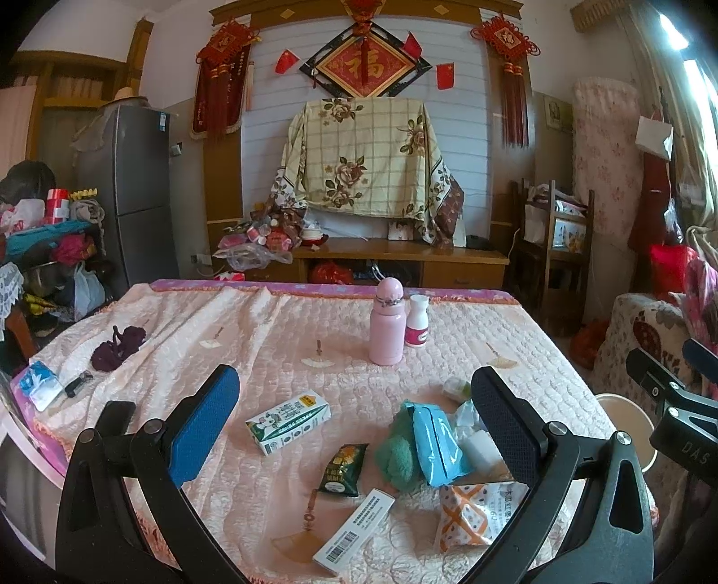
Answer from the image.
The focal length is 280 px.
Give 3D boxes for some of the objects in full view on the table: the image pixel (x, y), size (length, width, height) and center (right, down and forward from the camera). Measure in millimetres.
- teal plush cloth: [396, 458], [94, 48, 59], [46, 204, 298] mm
- dark green snack packet: [340, 477], [73, 45, 26], [-18, 223, 297] mm
- green and white box: [273, 428], [115, 47, 38], [-97, 192, 355] mm

